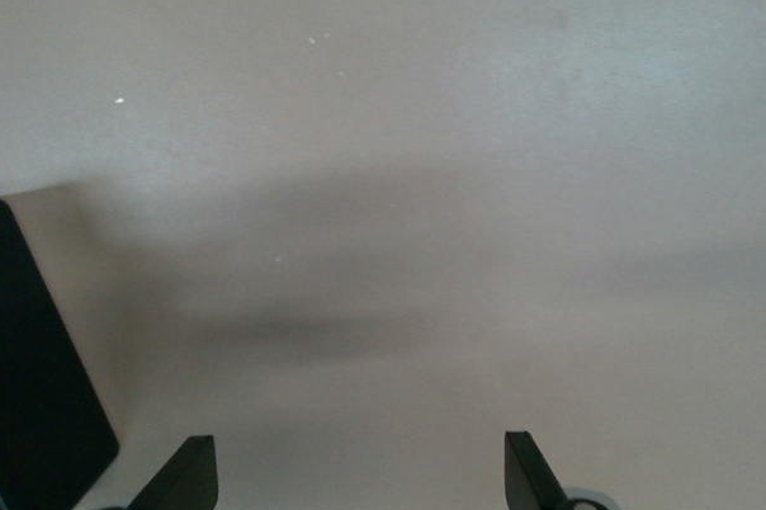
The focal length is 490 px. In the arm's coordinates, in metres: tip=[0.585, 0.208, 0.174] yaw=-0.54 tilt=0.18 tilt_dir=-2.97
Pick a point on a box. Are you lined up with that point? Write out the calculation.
Box: at (36, 377)
Spot straight below the gripper: (411, 292)
Error right in the image ≈ -0.252 m
Error up in the image ≈ -0.054 m
Image right, in the arm's axes = (cos(yaw), sin(yaw)) = (cos(-0.54), sin(-0.54)) = (0.858, -0.514)
Image up, in the arm's axes = (-sin(yaw), cos(yaw)) = (0.514, 0.858)
Move = error right × image right + error up × image up = -0.252 × (0.858, -0.514) + (-0.054) × (0.514, 0.858) = (-0.244, 0.083) m
Target = tip + move = (0.585, 0.208) + (-0.244, 0.083) = (0.341, 0.291) m
Length of the move = √((-0.244)² + 0.083²) = 0.258 m
Lined up (within 0.02 m)? 0.258 ≥ 0.02, so no
